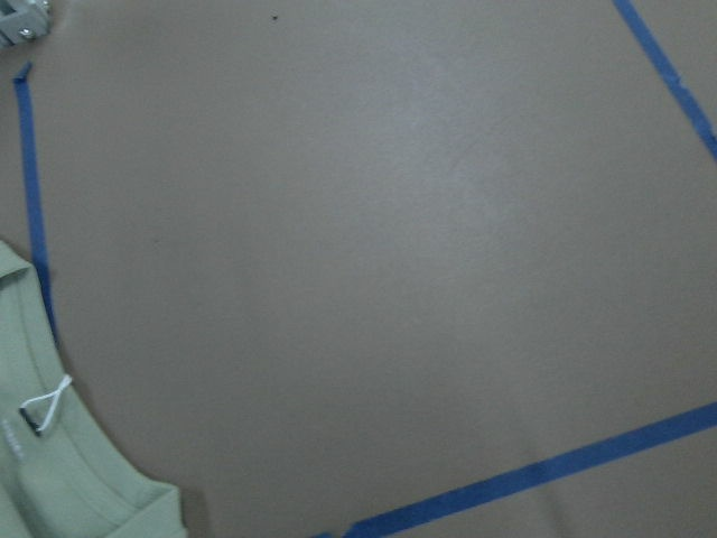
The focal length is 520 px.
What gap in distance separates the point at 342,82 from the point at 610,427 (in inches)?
9.93

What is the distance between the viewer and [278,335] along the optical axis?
285 millimetres

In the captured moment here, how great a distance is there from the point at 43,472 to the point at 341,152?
242 millimetres

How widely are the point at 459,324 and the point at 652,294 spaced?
10.1cm

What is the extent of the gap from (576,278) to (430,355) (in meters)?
0.088

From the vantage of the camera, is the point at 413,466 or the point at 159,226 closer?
the point at 413,466

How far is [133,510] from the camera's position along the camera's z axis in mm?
263

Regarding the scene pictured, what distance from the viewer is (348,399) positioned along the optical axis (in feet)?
0.882

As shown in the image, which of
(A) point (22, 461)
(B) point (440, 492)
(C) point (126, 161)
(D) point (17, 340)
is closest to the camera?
(B) point (440, 492)

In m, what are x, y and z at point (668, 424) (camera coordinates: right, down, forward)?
(0.148, 0.075, 0.247)

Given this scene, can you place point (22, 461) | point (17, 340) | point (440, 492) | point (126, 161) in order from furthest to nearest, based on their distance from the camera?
point (126, 161) > point (17, 340) > point (22, 461) > point (440, 492)

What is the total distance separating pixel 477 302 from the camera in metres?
0.276

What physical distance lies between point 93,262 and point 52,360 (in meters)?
0.061

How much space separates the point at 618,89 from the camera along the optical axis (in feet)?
1.019

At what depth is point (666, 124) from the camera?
300mm

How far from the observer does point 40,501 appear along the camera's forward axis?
270 millimetres

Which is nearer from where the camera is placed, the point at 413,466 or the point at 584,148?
the point at 413,466

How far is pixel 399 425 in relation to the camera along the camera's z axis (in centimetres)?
26.1

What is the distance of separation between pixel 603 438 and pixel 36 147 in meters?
0.385

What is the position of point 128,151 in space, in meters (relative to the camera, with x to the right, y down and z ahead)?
(-0.151, -0.075, 0.338)

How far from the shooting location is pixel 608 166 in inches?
11.61

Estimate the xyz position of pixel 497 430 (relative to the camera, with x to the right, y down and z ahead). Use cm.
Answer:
(6.7, 8.0, 25.3)
